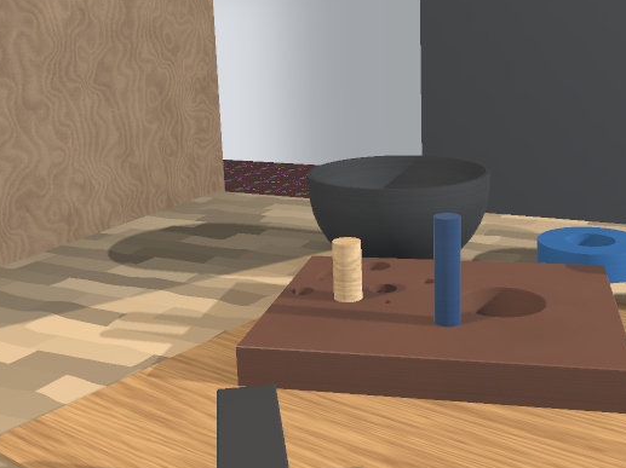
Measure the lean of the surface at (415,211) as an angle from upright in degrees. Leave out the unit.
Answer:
5
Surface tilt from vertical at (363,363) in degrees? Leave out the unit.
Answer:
0
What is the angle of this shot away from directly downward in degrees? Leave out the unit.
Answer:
75
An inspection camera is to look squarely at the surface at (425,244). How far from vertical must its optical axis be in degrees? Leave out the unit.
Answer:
61
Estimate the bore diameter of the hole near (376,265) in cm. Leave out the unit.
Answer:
2
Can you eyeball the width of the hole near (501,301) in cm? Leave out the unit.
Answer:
5
